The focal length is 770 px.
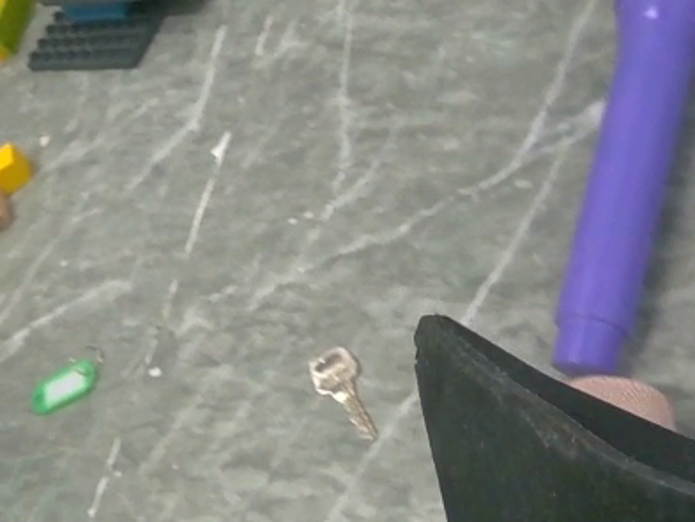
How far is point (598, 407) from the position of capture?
10.4 centimetres

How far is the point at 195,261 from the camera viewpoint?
1.560 feet

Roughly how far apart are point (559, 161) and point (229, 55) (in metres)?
0.261

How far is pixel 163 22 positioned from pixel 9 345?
29.3cm

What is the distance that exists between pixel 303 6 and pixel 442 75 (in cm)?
14.0

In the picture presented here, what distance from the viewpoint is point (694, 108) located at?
0.414 meters

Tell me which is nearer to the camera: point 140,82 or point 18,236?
point 18,236

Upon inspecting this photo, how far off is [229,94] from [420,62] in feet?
0.452

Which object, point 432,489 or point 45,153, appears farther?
point 45,153

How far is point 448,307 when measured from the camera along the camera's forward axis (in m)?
0.404

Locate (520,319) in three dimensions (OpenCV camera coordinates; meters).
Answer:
(0.081, 0.027, 0.388)

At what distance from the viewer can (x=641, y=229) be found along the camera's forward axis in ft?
1.187

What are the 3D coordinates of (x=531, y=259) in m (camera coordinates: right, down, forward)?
(0.089, -0.001, 0.402)

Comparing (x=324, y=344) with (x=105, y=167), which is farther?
(x=105, y=167)

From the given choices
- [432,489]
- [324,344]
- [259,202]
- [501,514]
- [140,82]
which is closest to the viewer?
[501,514]

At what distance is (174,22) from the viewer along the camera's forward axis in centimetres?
60.8

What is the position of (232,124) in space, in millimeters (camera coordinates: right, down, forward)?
(-81, -95, 525)

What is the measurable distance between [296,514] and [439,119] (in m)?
0.238

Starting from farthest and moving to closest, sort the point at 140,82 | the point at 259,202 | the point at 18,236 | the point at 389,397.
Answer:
1. the point at 140,82
2. the point at 18,236
3. the point at 259,202
4. the point at 389,397

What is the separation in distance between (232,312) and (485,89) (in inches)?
7.77

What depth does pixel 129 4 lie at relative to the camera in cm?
62.3

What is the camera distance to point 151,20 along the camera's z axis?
60.9 centimetres

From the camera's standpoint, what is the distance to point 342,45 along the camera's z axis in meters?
0.526
